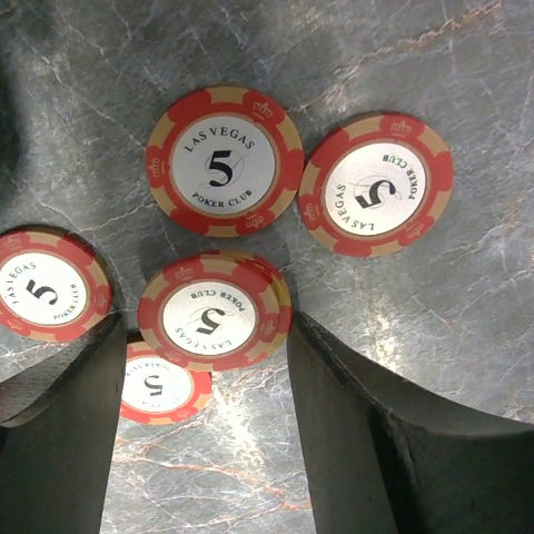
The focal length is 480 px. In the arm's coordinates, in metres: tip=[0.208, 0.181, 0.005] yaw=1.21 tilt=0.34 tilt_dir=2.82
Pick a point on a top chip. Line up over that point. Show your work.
Top chip: pixel (225, 156)
Where the gripper would land: (206, 322)
Error right in the image ≈ 0.006 m
Error up in the image ≈ 0.053 m
Image right, in the arm's axes = (cos(yaw), sin(yaw)) = (cos(1.21), sin(1.21)) = (0.353, 0.936)
Image up, in the arm's axes = (-sin(yaw), cos(yaw)) = (-0.936, 0.353)
Move = error right · image right + error up · image up = 0.006 · (0.353, 0.936) + 0.053 · (-0.936, 0.353) = (-0.047, 0.024) m
New position = tip + move = (0.208, 0.181) + (-0.047, 0.024) = (0.161, 0.205) m
Distance to move = √((-0.047)² + 0.024²) = 0.053 m
Lined up before moving (within 0.02 m)? 0.053 ≥ 0.02, so no
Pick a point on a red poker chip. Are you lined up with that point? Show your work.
Red poker chip: pixel (41, 280)
Where the gripper would land: (206, 322)
Error right in the image ≈ -0.048 m
Error up in the image ≈ 0.016 m
Image right, in the arm's axes = (cos(yaw), sin(yaw)) = (cos(1.21), sin(1.21)) = (0.353, 0.936)
Image up, in the arm's axes = (-sin(yaw), cos(yaw)) = (-0.936, 0.353)
Move = error right · image right + error up · image up = -0.048 · (0.353, 0.936) + 0.016 · (-0.936, 0.353) = (-0.032, -0.039) m
New position = tip + move = (0.208, 0.181) + (-0.032, -0.039) = (0.176, 0.142) m
Distance to move = √((-0.032)² + (-0.039)²) = 0.050 m
Lined up (within 0.02 m)? 0.050 ≥ 0.02, so no
